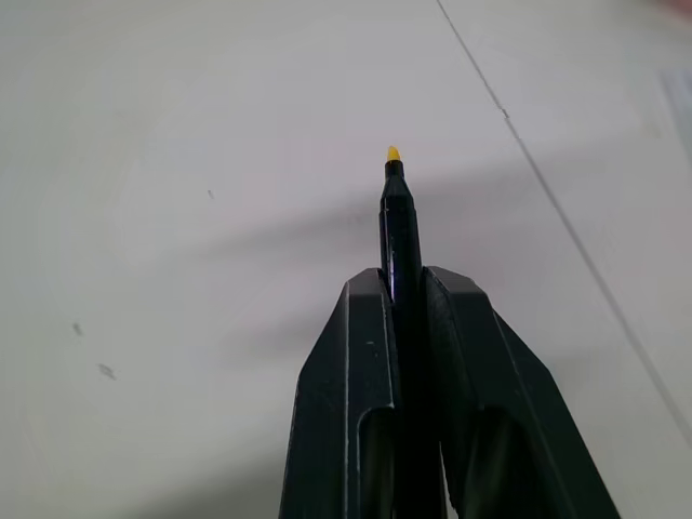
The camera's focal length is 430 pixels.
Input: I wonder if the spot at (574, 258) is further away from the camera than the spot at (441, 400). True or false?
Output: True
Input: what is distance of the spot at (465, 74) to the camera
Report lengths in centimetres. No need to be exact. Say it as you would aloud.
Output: Twenty-six centimetres
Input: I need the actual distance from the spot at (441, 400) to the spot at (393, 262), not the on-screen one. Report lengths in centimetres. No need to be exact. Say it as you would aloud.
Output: Three centimetres
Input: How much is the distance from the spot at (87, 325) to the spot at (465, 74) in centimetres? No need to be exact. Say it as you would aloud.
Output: Twenty-five centimetres
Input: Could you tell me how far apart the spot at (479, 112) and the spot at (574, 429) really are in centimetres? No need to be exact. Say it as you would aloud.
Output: Twenty-three centimetres
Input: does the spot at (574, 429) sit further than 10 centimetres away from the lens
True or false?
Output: False
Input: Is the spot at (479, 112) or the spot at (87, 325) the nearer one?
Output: The spot at (87, 325)
